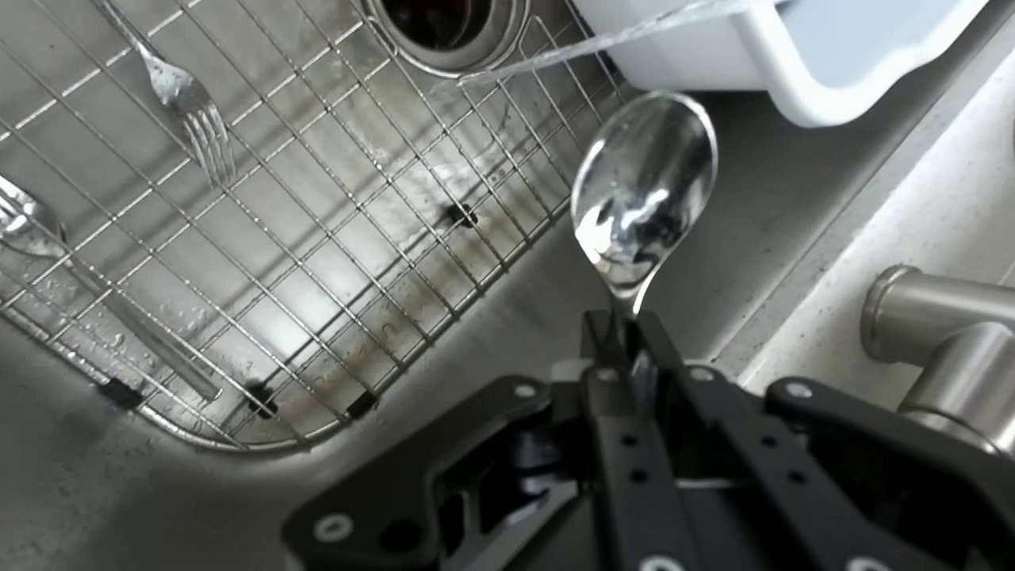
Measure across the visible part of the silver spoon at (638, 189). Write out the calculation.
Real size ≈ 3.7 cm
Endpoints: (586, 155), (693, 225)
Size in the image = √((693 − 586)² + (225 − 155)²) = 128 px
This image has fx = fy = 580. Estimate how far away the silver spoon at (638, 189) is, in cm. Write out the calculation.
Distance = focal length × real size / size in the image = 580 × 3.7 / 128 = 16.8 cm
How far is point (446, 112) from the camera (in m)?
0.42
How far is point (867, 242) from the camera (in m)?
0.29
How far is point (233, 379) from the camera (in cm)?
37.3
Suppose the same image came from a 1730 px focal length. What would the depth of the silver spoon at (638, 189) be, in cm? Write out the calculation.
Distance = focal length × real size / size in the image = 1730 × 3.7 / 128 = 50.0 cm
